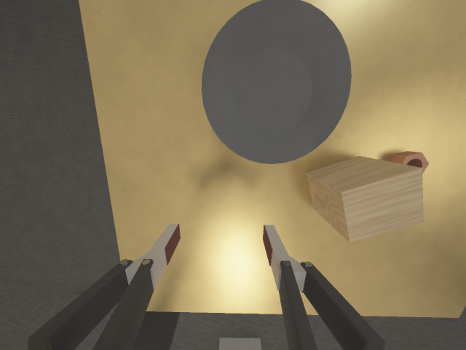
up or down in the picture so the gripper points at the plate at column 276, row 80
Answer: up
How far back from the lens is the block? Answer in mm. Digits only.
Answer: 149
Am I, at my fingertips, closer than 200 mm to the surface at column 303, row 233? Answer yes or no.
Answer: yes
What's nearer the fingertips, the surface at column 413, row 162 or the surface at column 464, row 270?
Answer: surface at column 413, row 162
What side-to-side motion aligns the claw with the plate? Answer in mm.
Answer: right 60
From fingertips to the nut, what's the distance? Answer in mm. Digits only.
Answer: 241
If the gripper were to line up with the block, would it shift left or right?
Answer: right
